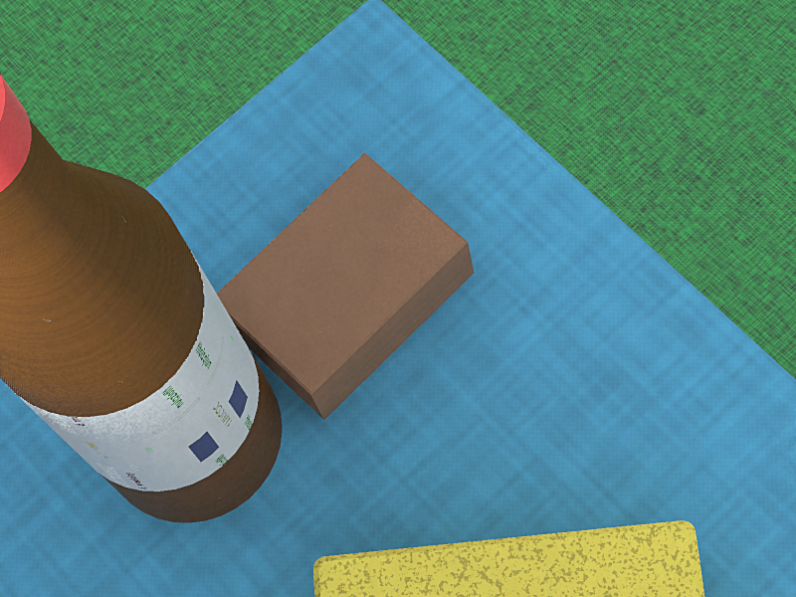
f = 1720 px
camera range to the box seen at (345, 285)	54.5 centimetres
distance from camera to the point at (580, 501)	54.0 centimetres
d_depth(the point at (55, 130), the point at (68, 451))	86.1 centimetres
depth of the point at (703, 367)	55.1 centimetres
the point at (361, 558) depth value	51.1 centimetres
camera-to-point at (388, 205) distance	55.3 centimetres
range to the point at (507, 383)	55.6 centimetres
